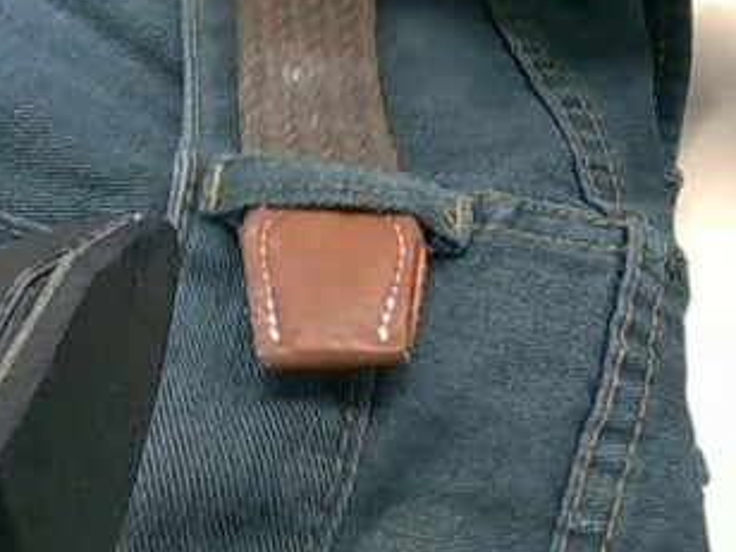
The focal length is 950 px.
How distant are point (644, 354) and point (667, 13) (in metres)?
0.10

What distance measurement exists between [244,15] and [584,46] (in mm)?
87

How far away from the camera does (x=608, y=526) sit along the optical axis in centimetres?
18.2

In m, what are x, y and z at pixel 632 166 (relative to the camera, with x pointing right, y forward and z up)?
(0.065, 0.225, 0.027)

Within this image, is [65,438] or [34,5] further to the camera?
[34,5]

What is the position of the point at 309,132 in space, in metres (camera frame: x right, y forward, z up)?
(-0.013, 0.213, 0.033)

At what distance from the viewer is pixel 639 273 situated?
8.21 inches

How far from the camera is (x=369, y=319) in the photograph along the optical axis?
186 mm

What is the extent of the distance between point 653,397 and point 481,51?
0.10 m

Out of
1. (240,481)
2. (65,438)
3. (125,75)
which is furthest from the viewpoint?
(125,75)

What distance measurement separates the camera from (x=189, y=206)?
204mm

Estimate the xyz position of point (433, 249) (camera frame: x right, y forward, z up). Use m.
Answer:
(0.014, 0.206, 0.006)

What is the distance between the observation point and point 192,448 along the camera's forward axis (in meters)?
0.18

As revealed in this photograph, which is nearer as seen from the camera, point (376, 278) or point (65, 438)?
point (65, 438)

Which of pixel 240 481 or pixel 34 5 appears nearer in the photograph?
pixel 240 481

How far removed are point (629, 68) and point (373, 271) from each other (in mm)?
97

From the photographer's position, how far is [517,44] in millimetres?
240

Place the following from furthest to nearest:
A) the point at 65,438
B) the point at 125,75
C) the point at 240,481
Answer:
the point at 125,75 > the point at 240,481 > the point at 65,438

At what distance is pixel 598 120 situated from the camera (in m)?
0.23

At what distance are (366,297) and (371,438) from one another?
0.090ft

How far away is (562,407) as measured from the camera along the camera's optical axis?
19.1cm

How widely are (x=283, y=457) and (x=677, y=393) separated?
3.33 inches

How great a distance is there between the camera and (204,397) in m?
0.18
